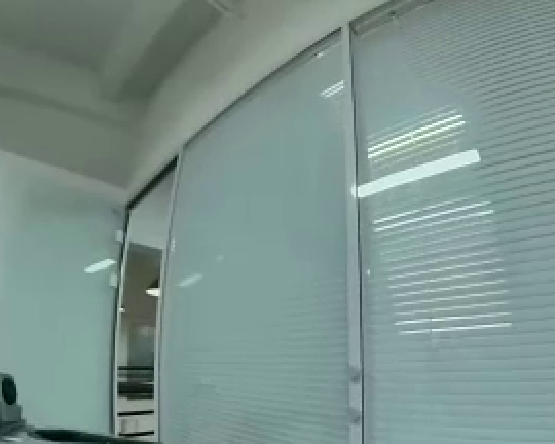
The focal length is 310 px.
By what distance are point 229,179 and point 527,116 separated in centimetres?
112.9

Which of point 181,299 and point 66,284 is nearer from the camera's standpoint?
point 181,299

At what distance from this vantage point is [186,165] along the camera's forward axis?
6.248ft

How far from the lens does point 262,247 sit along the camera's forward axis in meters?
1.080

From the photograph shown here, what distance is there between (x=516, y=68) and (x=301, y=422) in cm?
108.1

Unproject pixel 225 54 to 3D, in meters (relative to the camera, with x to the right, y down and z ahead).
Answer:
(-0.361, -1.092, 2.075)

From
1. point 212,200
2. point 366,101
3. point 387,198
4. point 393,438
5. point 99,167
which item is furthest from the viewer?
point 99,167

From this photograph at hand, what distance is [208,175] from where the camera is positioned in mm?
1604

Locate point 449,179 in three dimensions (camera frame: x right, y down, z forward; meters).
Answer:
(0.381, -0.114, 0.660)

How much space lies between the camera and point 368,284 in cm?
69.9

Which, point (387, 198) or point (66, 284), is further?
point (66, 284)

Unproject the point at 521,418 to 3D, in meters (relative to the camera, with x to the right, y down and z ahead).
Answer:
(0.420, 0.321, 0.356)

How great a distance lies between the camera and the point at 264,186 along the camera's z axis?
120.0 centimetres

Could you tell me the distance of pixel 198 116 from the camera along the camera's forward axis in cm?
199.8

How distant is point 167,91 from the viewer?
2.842 m

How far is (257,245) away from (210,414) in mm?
665

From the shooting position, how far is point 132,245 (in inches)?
102.94

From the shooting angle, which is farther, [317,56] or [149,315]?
[149,315]

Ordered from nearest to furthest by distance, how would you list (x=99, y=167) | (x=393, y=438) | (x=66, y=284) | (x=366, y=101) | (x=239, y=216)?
(x=393, y=438) → (x=366, y=101) → (x=239, y=216) → (x=66, y=284) → (x=99, y=167)

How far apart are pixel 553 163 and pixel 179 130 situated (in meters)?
2.112

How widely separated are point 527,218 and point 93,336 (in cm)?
276.5

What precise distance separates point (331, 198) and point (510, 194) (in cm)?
48.1

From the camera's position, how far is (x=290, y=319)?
86.6 centimetres
